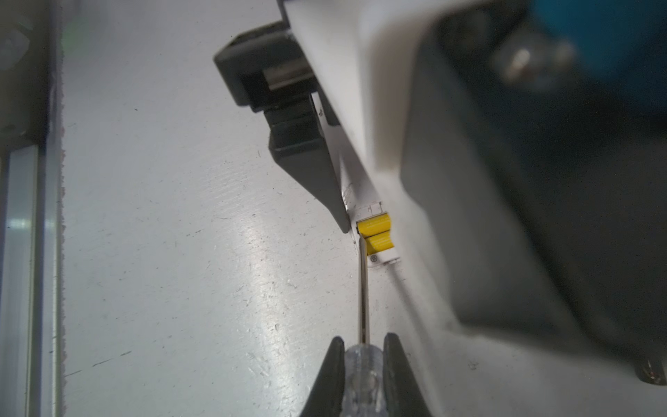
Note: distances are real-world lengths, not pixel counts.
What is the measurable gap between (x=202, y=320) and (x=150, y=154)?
0.136 m

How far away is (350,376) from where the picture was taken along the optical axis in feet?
0.258

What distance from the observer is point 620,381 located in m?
0.131

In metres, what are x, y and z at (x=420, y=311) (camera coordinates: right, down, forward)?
(0.039, 0.054, 0.147)

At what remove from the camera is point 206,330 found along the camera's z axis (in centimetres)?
15.1

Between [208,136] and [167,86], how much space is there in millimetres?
69

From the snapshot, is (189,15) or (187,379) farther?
(189,15)

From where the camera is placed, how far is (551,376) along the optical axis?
0.133 metres

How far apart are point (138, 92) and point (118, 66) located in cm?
4.0

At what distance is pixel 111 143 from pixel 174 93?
63 mm

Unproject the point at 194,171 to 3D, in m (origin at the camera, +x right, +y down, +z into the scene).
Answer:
(-0.129, -0.036, 0.183)

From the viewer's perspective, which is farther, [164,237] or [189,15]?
[189,15]

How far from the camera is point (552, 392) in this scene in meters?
0.131

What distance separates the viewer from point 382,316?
14.7 cm

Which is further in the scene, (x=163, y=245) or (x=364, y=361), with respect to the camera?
(x=163, y=245)

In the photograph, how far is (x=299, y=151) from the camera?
94 millimetres

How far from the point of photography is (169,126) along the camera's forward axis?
0.642 feet

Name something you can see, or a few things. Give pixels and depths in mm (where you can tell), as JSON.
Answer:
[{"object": "yellow batteries", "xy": [373, 230], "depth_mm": 149}, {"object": "shaft", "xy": [364, 288]}]
